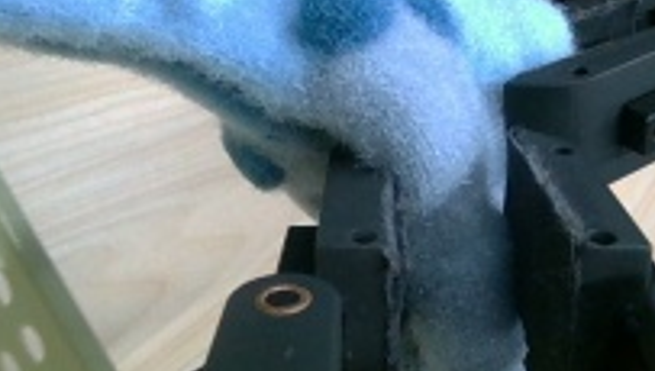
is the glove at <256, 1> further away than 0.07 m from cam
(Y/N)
Y

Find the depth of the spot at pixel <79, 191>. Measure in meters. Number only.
0.269

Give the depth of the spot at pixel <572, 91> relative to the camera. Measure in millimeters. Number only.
108

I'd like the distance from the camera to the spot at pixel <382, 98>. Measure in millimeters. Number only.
84

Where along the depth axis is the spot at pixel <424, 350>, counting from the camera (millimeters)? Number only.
90

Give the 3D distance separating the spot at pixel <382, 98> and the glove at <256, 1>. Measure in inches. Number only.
0.8

